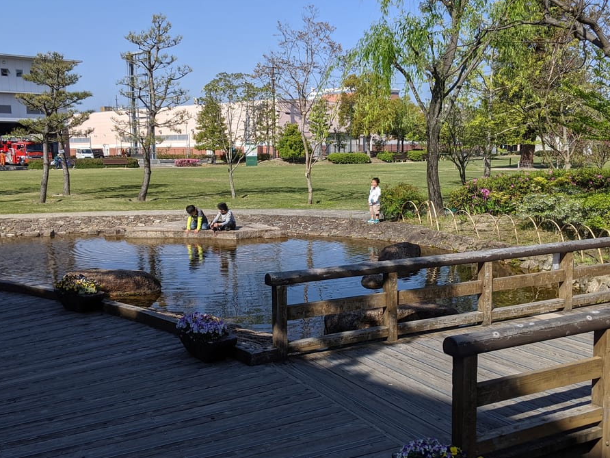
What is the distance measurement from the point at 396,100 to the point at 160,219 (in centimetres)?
4381

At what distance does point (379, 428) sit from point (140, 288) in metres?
8.82

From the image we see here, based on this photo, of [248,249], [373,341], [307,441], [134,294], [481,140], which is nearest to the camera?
[307,441]

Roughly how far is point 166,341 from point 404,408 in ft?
11.3

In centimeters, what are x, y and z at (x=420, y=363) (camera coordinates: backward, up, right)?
(-673, -138, 118)

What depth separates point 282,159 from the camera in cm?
7151

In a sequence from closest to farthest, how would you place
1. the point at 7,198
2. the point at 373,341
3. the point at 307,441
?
the point at 307,441 < the point at 373,341 < the point at 7,198

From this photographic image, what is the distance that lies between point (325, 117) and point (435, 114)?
361 inches

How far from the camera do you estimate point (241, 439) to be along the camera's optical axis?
16.6 feet

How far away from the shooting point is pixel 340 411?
18.1ft

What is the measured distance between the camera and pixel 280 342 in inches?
272

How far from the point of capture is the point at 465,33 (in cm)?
2170

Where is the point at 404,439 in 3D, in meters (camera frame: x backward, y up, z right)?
(-4.93, -1.59, 0.75)

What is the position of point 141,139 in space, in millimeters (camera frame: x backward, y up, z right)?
(-30674, 4045, -7385)

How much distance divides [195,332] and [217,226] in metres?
14.0

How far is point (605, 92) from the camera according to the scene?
17.6 metres

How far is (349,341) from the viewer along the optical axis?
7342mm

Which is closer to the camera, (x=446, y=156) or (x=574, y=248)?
(x=574, y=248)

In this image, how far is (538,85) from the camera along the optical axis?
22913 millimetres

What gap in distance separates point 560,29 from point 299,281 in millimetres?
9545

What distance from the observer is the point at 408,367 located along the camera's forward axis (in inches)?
260

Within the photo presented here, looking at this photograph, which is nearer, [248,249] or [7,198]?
[248,249]

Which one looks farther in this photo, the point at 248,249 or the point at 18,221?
the point at 18,221
